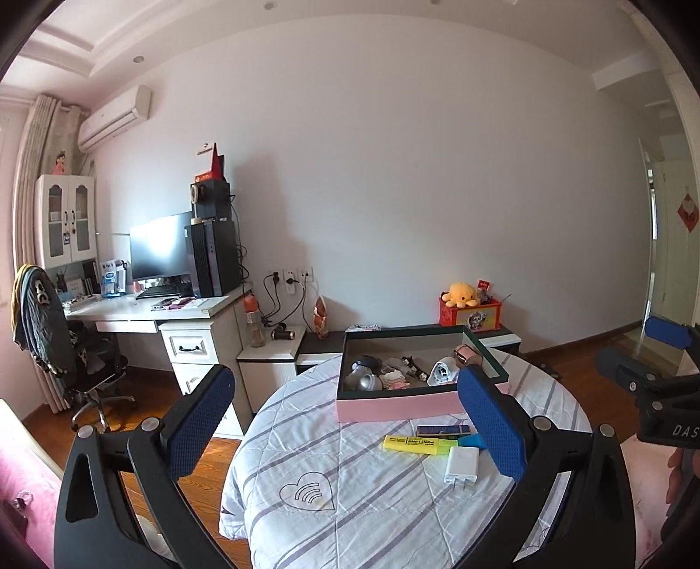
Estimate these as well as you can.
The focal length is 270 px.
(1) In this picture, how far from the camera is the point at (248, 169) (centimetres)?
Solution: Roughly 141 centimetres from the viewpoint.
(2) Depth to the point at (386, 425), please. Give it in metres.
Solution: 0.37 metres or so.
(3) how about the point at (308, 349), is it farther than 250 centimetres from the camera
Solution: No.
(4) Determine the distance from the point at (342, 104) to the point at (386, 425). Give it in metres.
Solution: Around 1.60 metres, point to point.
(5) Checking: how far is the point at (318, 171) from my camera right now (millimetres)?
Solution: 1408 millimetres.
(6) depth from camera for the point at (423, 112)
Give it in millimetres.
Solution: Its depth is about 1320 millimetres.
